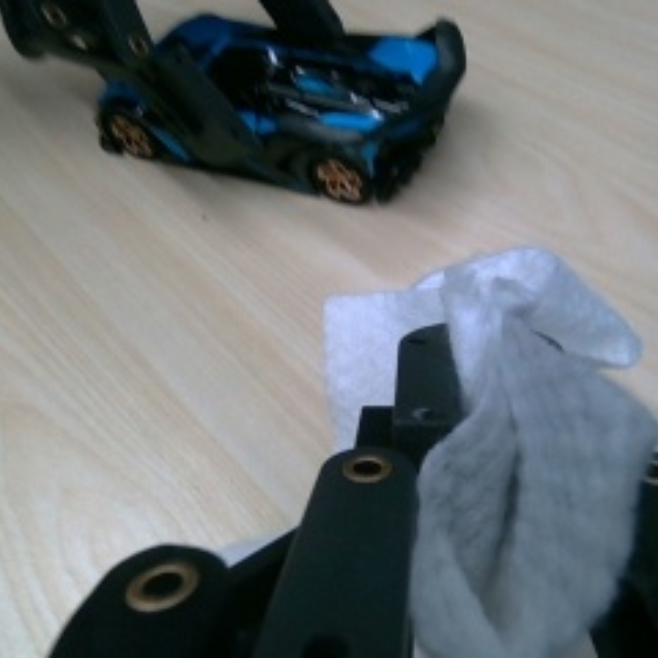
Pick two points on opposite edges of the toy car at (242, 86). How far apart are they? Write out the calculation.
Actual span ≈ 13.6 cm
Edges: (21, 51), (443, 119)
Span in pixels = √((443 − 21)² + (119 − 51)²) = 427 px
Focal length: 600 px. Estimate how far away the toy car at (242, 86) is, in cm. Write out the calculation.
Depth = focal length × actual span ÷ span in pixels = 600 × 13.6 ÷ 427 = 19.1 cm
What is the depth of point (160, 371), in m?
0.175
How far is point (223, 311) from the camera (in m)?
0.187
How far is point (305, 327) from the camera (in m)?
0.181
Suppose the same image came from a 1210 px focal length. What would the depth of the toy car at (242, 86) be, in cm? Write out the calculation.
Depth = focal length × actual span ÷ span in pixels = 1210 × 13.6 ÷ 427 = 38.5 cm
